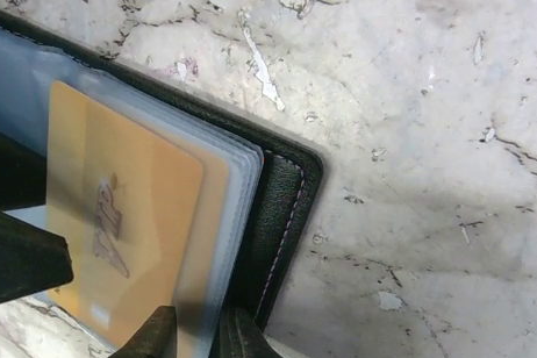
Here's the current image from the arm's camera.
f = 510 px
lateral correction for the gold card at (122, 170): left
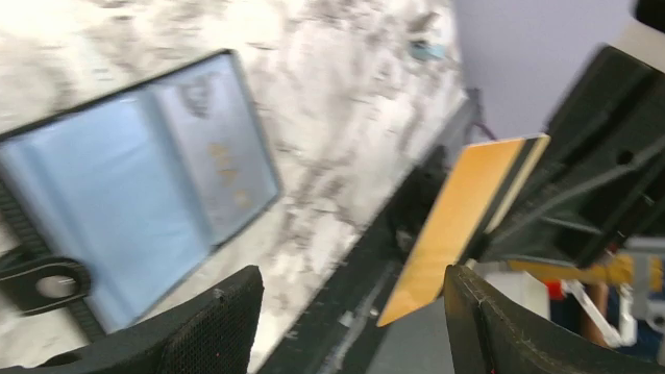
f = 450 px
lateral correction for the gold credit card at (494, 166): right
